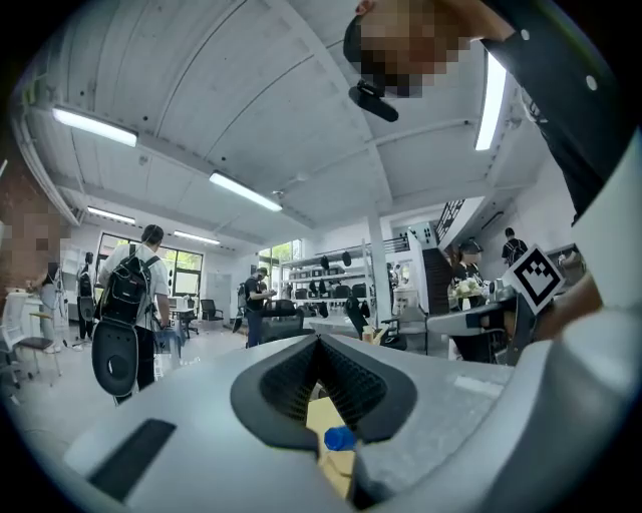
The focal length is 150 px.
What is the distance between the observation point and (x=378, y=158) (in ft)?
5.73

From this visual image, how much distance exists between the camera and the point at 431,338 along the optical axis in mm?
2677

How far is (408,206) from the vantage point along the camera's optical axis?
9.308 feet

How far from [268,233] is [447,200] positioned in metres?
4.78

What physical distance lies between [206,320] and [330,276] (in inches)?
167.55

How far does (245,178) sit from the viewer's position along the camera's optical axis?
2.21 metres

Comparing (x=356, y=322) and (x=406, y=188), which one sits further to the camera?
(x=406, y=188)

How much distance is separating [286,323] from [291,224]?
9.981 ft

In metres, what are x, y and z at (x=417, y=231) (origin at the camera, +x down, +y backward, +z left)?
(-1.622, -8.248, -5.786)

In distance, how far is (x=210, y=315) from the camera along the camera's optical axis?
4.05 meters

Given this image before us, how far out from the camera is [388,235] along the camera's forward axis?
319.40 inches

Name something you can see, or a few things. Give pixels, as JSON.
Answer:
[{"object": "blue cup", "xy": [339, 439]}]

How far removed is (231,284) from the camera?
208.45 inches

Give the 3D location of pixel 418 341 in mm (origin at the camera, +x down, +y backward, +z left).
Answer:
(1631, -2462, -1890)

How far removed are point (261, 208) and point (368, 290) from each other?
2811 mm

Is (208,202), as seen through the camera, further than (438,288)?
No

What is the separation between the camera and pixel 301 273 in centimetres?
357.7

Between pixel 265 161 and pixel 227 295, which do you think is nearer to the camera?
pixel 265 161
